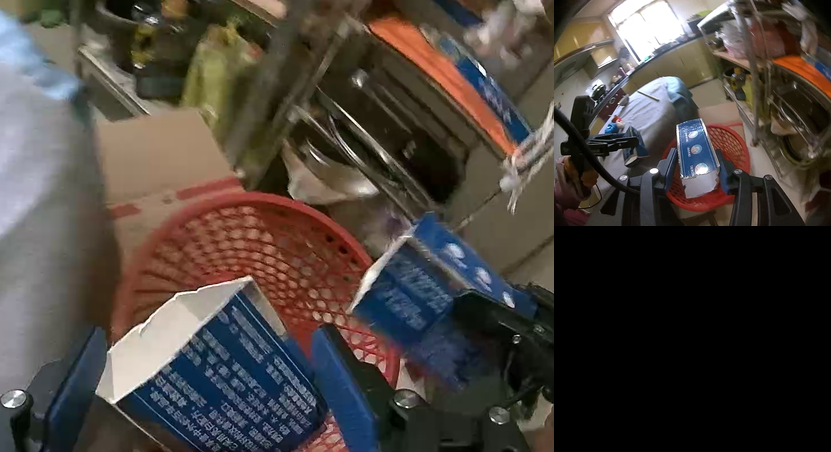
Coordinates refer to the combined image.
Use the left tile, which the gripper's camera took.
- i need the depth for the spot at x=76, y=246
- Somewhere near 17.9cm.
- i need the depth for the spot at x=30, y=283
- Somewhere near 14.8cm.
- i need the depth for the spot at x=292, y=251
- Somewhere near 35.4cm.
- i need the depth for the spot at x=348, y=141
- Somewhere near 57.5cm.
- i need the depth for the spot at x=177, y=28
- Somewhere near 64.4cm.
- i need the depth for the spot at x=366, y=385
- Somewhere near 8.6cm.
